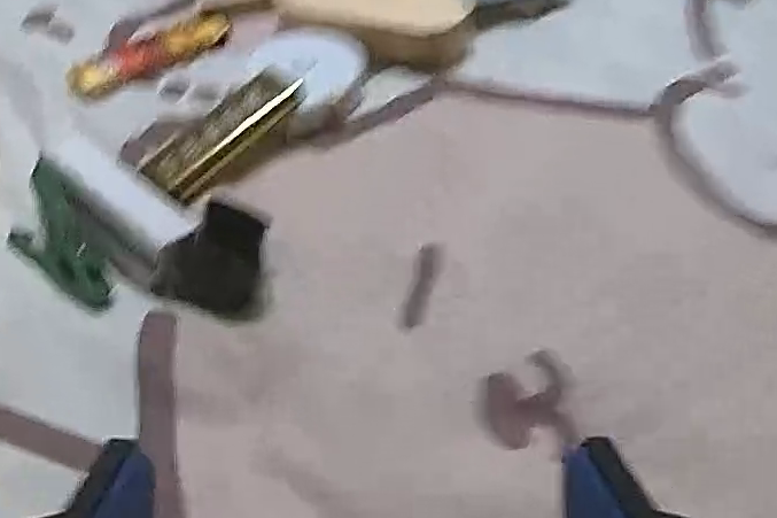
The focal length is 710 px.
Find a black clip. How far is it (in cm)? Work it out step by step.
Pixel: (222, 262)
Edge pixels: (201, 311), (233, 206)
Span in pixels = √((233 - 201)² + (311 - 206)²) = 110 px
True span ≈ 3.5 cm
Distance = focal length · true span / span in pixels = 710 · 3.5 / 110 = 22.6 cm
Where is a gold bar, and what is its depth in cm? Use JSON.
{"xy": [222, 134], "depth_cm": 25.8}
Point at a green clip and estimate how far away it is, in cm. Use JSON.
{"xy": [61, 237], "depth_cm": 22.1}
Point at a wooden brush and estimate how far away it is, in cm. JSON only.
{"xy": [383, 13], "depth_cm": 29.9}
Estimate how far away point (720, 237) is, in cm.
23.9
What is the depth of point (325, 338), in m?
0.217
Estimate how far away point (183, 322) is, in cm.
22.0
